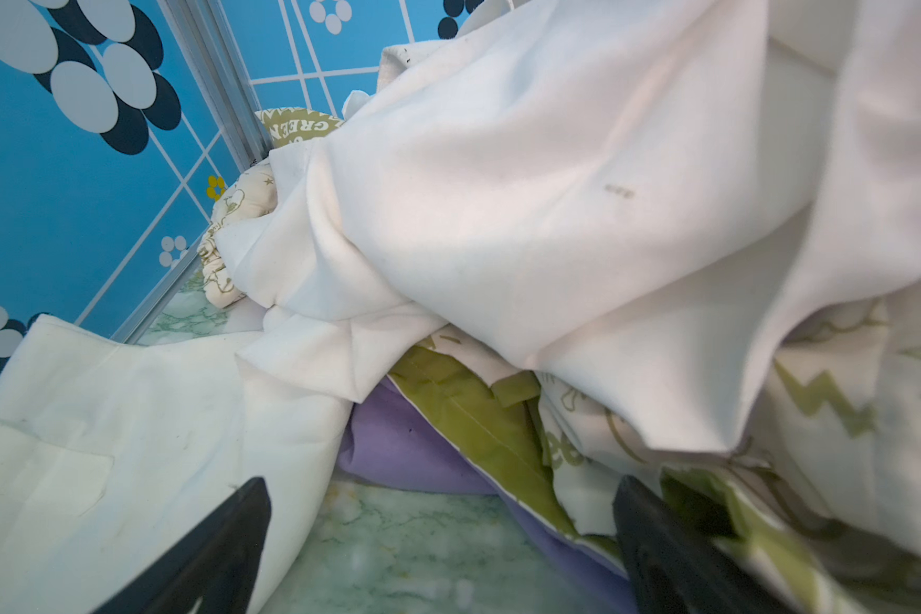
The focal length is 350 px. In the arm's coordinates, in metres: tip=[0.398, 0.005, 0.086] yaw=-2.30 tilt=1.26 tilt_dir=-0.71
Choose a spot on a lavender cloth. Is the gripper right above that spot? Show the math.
Lavender cloth: at (394, 451)
Where the gripper would land: (440, 564)
Gap right in the image ≈ -0.018 m
Gap up in the image ≈ 0.035 m
Image right, in the arm's axes = (cos(yaw), sin(yaw)) = (cos(-2.30), sin(-2.30)) = (-0.666, -0.746)
Image up, in the arm's axes = (-sin(yaw), cos(yaw)) = (0.746, -0.666)
Move = gap right × image right + gap up × image up = -0.018 × (-0.666, -0.746) + 0.035 × (0.746, -0.666) = (0.038, -0.010) m
New position = tip + move = (0.398, 0.005) + (0.038, -0.010) = (0.436, -0.005) m
Distance to move = √(0.038² + (-0.010)²) = 0.039 m
Lined up (within 0.02 m)? 0.039 ≥ 0.02, so no
